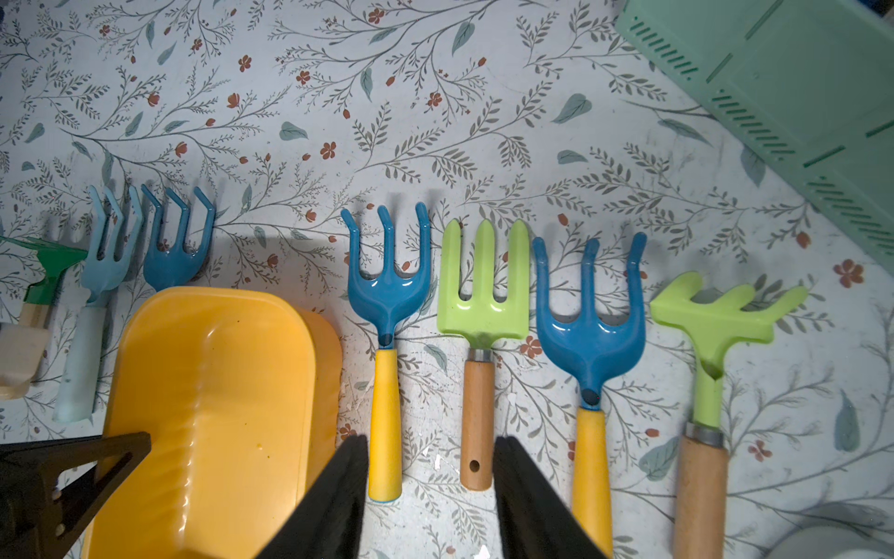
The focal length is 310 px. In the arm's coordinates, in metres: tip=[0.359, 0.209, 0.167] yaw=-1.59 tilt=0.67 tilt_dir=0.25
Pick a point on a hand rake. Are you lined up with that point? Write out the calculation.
Hand rake: at (594, 350)
Going straight down, the gripper lands at: (474, 384)
Error right in the picture ~ 0.087 m
Error up in the picture ~ 0.024 m
Picture right, in the arm's axes = (cos(yaw), sin(yaw)) = (cos(-1.59), sin(-1.59)) = (-0.019, -1.000)
Picture up, in the arm's axes = (-sin(yaw), cos(yaw)) = (1.000, -0.019)
Move = error right * picture right + error up * picture up = 0.087 * (-0.019, -1.000) + 0.024 * (1.000, -0.019) = (0.022, -0.087) m
Goal = tip + move = (0.359, 0.209) + (0.022, -0.087) = (0.381, 0.122) m
Distance to move = sqrt(0.022**2 + (-0.087)**2) = 0.090 m
Lined up (within 0.02 m)? 0.090 >= 0.02, so no
